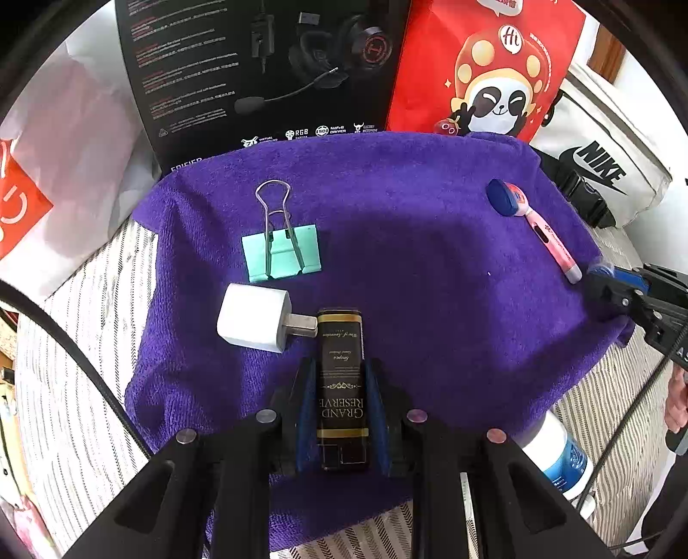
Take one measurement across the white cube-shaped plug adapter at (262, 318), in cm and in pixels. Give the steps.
True span ≈ 4.5 cm
Endpoints: (220, 311), (317, 327)
Span in pixels = √((317 - 220)² + (327 - 311)²) = 98 px
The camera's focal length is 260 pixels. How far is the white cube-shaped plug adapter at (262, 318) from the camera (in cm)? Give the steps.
Distance from the camera = focal length · true span / span in pixels = 260 · 4.5 / 98 = 11.9 cm
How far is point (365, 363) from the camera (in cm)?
11.5
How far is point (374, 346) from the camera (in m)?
0.135
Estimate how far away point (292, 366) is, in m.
0.128
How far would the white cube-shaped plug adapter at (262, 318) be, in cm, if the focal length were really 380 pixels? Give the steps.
Distance from the camera = focal length · true span / span in pixels = 380 · 4.5 / 98 = 17.4 cm
